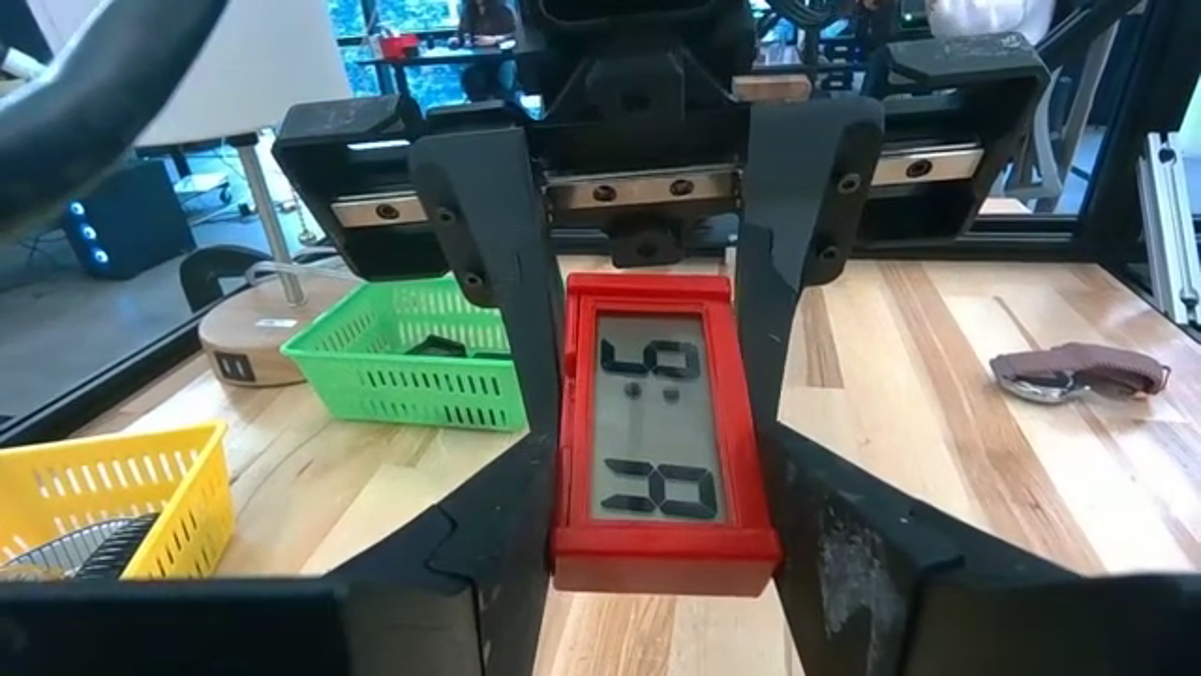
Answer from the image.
Query: Please state where the grey digit display is relative to the camera as three numbers (x, y, z) in centimeters, using axes x right, y down, z forward.
Result: (0.9, 2.0, 10.2)
